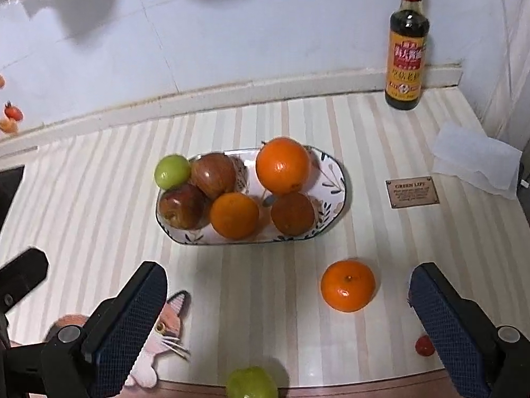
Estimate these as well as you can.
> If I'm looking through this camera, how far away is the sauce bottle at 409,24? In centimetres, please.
Approx. 42.8 cm.
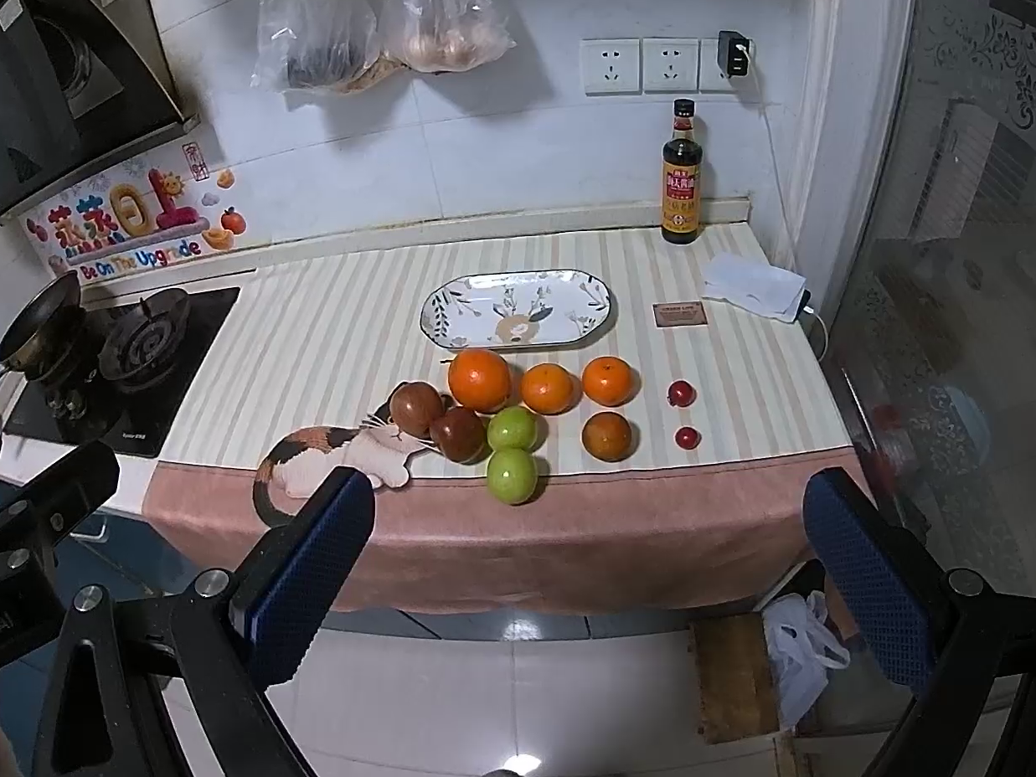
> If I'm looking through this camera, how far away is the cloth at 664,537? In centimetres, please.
Approx. 52.0 cm.
